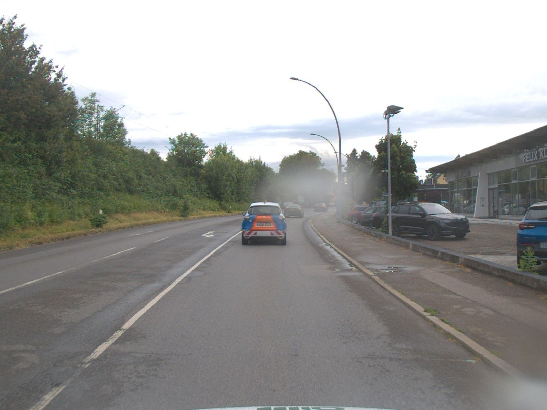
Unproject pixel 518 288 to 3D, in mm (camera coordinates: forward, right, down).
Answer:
(8847, 3923, 1268)

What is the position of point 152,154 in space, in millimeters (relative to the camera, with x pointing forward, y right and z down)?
(54009, -11858, -4668)

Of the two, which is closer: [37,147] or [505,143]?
[37,147]

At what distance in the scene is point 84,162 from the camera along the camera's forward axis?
112 feet

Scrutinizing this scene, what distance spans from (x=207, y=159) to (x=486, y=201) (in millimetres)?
36958

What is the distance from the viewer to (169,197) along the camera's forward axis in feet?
161

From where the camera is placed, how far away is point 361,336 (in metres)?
6.39

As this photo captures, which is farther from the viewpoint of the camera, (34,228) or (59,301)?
(34,228)

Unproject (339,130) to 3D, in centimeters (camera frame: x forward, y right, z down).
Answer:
(3899, 465, -506)

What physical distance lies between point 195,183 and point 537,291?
56.0 m

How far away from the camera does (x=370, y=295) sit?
9.24 metres

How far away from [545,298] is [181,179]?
51.7 meters

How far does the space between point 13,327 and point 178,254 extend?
9.47m

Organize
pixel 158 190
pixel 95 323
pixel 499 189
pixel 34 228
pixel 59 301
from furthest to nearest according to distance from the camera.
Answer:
pixel 158 190 > pixel 499 189 > pixel 34 228 > pixel 59 301 > pixel 95 323

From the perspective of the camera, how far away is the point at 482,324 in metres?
6.76

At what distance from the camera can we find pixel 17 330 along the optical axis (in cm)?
652

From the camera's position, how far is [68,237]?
22.7m

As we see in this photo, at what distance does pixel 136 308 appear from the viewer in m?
7.77

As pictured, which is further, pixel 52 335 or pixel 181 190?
pixel 181 190

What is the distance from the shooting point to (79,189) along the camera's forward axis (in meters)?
31.6

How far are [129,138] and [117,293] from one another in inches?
1512

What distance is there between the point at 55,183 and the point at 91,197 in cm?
635

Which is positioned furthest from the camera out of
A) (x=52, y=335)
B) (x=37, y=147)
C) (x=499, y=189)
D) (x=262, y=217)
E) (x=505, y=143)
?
(x=499, y=189)
